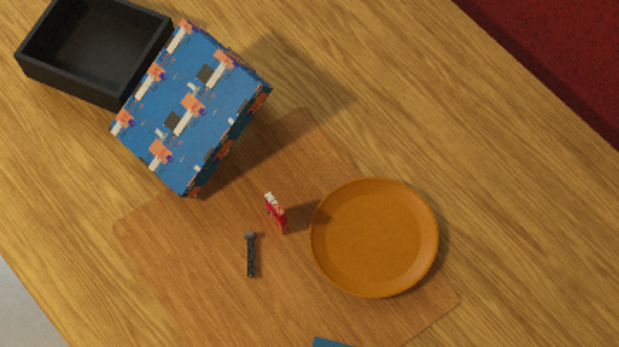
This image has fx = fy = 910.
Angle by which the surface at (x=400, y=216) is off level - 0°
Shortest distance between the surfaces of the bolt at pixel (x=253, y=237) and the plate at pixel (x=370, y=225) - 7 cm
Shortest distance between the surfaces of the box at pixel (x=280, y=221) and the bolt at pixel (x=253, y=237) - 3 cm
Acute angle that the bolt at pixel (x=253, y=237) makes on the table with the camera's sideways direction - 87°
